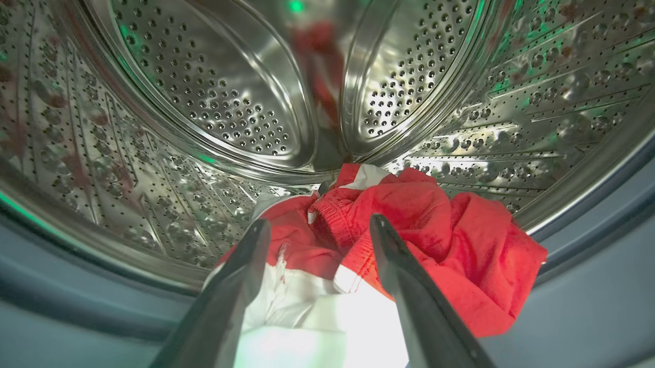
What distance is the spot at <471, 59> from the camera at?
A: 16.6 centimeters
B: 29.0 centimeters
B: 29.0 centimeters
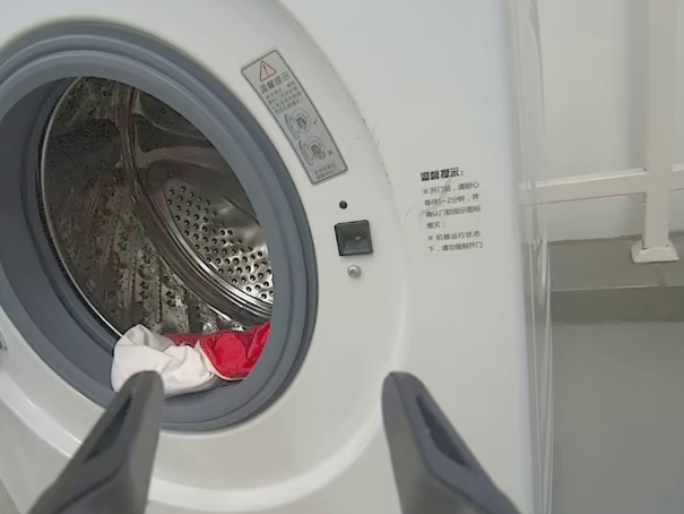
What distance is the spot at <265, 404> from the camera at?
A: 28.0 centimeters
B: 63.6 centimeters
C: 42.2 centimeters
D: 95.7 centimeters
C: 42.2 centimeters
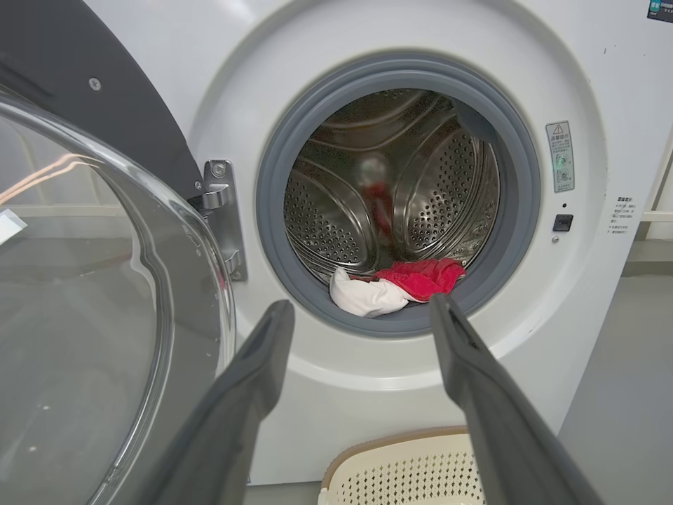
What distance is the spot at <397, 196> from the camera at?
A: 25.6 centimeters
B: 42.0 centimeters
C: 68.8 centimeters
C: 68.8 centimeters
